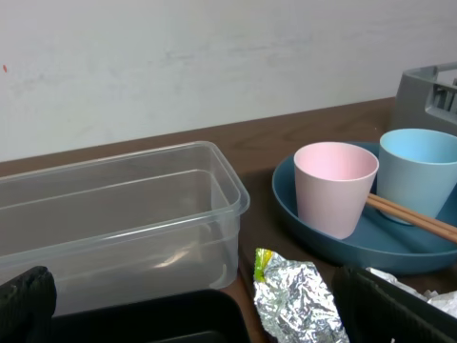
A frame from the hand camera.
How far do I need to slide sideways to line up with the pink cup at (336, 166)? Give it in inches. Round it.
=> The horizontal offset in the image from the tool tip to the pink cup at (336, 166) is 6 in right.
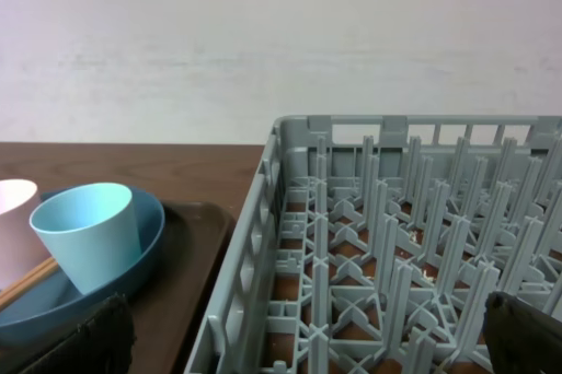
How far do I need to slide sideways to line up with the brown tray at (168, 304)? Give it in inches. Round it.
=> The horizontal offset in the image from the tool tip to the brown tray at (168, 304) is 5 in left.
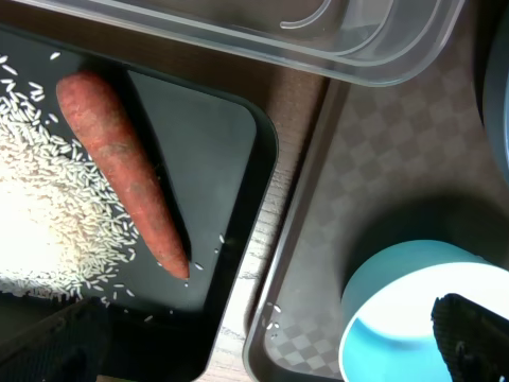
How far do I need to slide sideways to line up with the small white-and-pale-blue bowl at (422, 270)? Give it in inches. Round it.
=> The horizontal offset in the image from the tool tip to the small white-and-pale-blue bowl at (422, 270) is 3 in right.
